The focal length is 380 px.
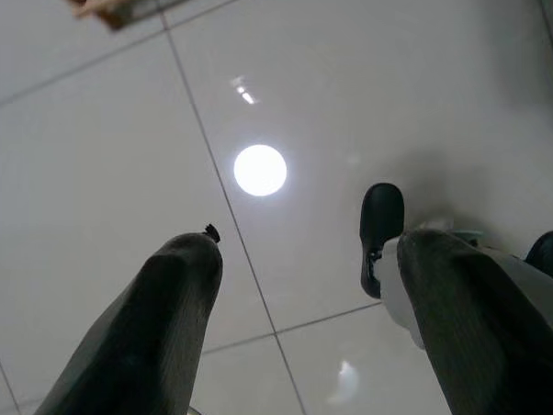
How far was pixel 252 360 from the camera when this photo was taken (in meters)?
0.71

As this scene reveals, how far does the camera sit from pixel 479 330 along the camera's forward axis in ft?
0.21

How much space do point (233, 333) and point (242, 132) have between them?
382 millimetres

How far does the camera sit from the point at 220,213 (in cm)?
69.8

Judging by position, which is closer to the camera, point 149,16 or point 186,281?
point 186,281

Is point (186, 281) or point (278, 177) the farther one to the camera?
point (278, 177)

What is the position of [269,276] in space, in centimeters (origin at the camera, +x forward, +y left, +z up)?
(70.6, 1.3, -13.1)

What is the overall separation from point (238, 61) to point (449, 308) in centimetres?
65.1

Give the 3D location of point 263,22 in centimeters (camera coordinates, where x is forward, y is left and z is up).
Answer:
(63.5, 2.3, 31.6)

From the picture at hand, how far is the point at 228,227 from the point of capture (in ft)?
2.29

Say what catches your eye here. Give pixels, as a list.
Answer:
- glossy pale tiled floor (122, 123)

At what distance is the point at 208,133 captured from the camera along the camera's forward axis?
0.68 metres

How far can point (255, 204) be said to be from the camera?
683 millimetres

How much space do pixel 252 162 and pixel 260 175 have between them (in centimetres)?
2.8

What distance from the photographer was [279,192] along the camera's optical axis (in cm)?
67.1

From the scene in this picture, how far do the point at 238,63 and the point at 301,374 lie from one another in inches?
22.80

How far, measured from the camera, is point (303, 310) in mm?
702
